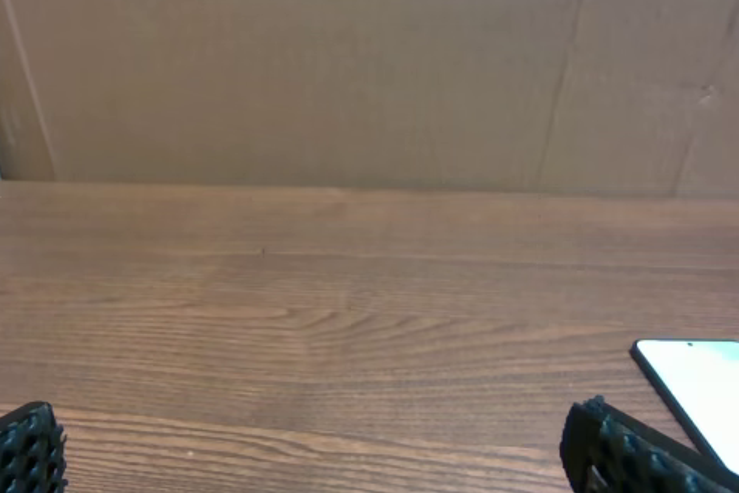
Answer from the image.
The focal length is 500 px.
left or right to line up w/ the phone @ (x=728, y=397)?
right
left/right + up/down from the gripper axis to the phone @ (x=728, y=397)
right 26 centimeters and down 14 centimeters
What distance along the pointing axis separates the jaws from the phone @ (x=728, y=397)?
16 centimeters
